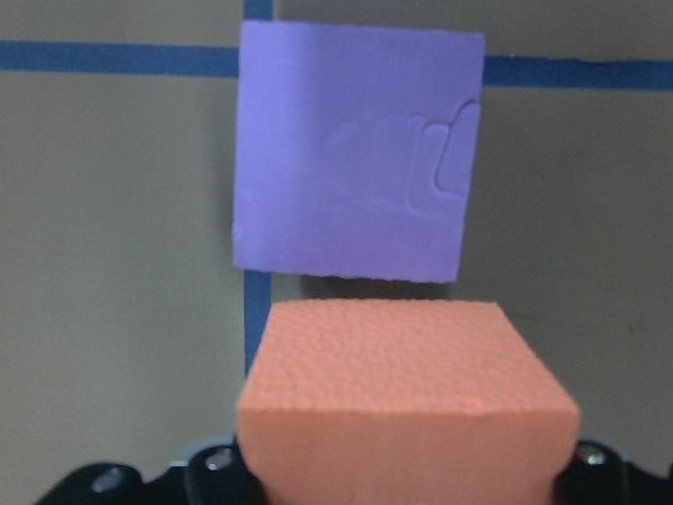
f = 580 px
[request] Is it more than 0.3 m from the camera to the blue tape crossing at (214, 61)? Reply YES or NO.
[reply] NO
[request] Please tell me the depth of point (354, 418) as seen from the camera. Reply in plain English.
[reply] Depth: 0.102 m.
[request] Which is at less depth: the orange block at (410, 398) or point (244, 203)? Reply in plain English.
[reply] The orange block at (410, 398), by the look of it.
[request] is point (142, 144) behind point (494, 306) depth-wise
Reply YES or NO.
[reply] YES
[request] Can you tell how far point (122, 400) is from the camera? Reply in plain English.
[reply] Point (122, 400) sits about 0.227 m away.
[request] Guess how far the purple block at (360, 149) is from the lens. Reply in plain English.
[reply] It's roughly 0.142 m from the lens.
